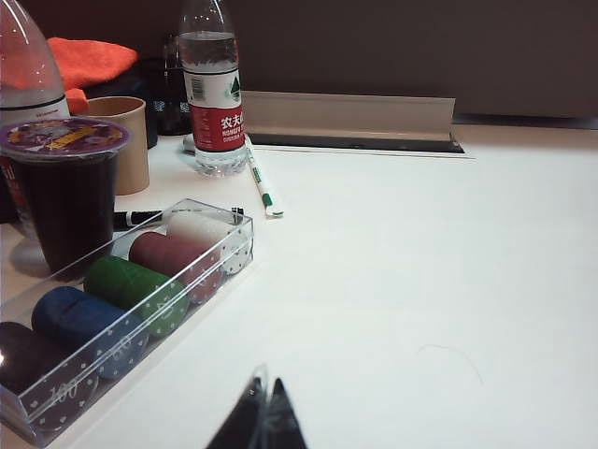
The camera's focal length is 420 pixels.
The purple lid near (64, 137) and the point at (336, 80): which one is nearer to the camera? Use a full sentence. Depth-wise, of the purple lid near (64, 137) and the point at (336, 80), the nearer is the purple lid near (64, 137).
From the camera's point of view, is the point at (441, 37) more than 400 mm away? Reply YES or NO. YES
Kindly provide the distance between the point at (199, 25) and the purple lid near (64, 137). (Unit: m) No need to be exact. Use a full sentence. The vector from the point at (199, 25) to the purple lid near (64, 137) has a length of 0.21 m.
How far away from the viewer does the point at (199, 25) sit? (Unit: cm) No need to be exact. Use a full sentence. Along the camera's viewing axis, the point at (199, 25) is 45 cm out.
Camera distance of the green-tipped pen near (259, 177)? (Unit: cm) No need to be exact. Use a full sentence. Relative to the camera, the green-tipped pen near (259, 177) sits at a depth of 51 cm.
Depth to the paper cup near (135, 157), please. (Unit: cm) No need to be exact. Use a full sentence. The distance from the camera to the paper cup near (135, 157) is 47 cm.
